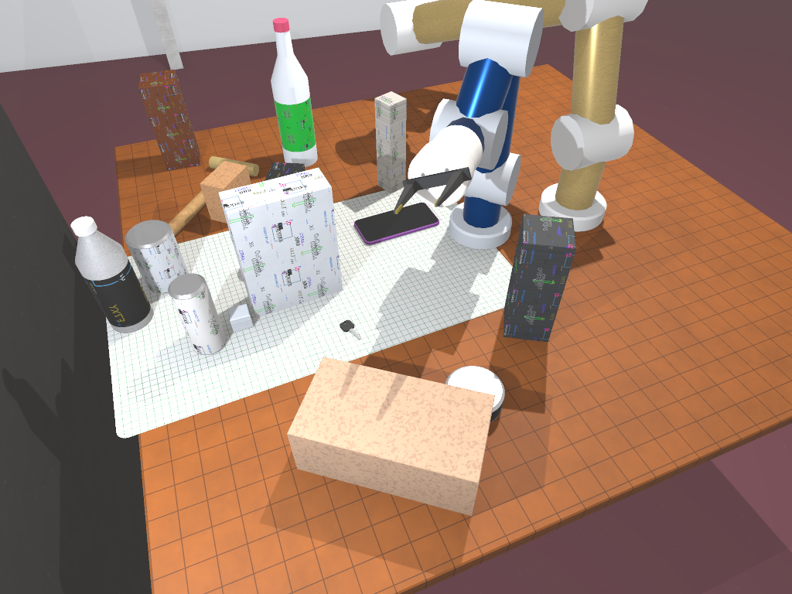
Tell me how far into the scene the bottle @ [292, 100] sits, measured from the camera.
about 44.1 in
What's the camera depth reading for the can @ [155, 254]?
about 35.1 in
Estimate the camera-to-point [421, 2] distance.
about 43.1 in
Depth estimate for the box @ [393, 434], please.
about 25.9 in
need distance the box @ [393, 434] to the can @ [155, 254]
about 20.1 in
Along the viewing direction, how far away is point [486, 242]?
about 39.9 in
